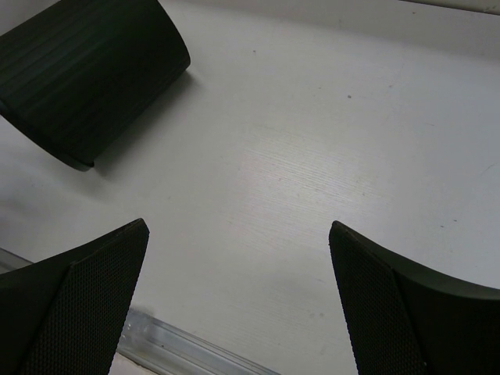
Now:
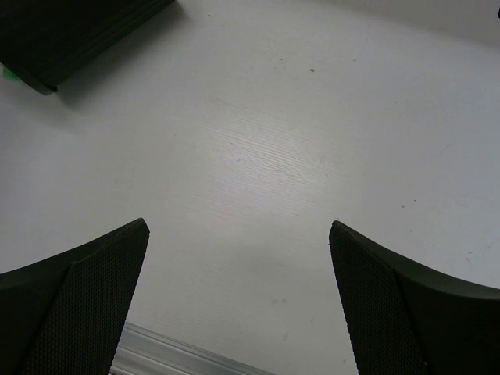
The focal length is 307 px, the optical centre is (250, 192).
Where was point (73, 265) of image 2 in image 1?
on the gripper
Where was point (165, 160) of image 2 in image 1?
[212, 179]
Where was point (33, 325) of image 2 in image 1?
on the gripper
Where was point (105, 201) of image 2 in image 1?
[159, 215]
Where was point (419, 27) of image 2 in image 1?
[455, 53]
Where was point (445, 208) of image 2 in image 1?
[488, 229]
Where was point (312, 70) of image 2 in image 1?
[349, 97]
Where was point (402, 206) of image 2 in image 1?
[441, 226]
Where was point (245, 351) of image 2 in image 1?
[283, 363]
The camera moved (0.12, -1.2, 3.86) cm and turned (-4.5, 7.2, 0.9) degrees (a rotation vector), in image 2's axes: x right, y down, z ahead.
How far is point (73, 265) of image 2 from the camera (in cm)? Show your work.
In image 1: it moves with the camera, so can't triangulate
Depth by eye ≈ 9.1 cm
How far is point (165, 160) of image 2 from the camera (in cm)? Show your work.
In image 1: (212, 179)
Lens distortion: small
Corrected for the turn = (212, 179) rotated by (4.5, -7.2, -0.9) degrees = (171, 155)
Disparity in x = 171 - 165 = 6 px, too small to triangulate
Depth by eye ≈ 50.2 cm
